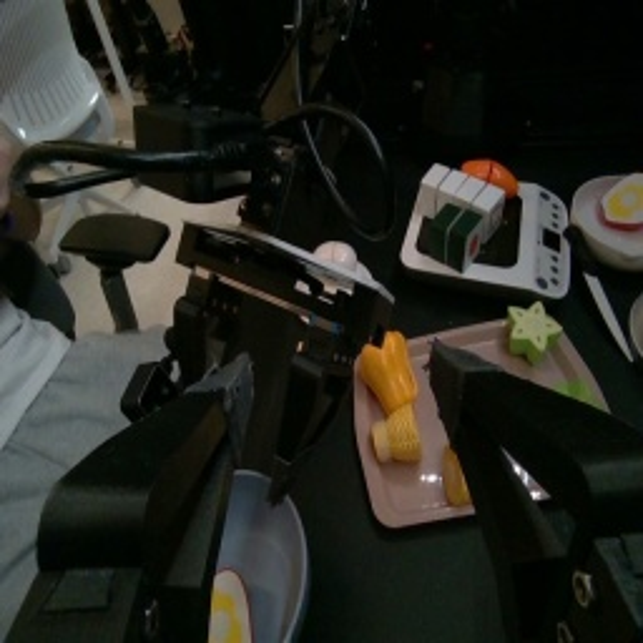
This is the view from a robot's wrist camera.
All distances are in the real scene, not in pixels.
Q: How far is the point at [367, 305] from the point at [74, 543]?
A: They're about 16.7 cm apart.
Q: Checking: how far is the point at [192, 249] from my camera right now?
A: It's about 22.7 cm away.
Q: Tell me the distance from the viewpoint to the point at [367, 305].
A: Roughly 21.1 cm from the viewpoint.
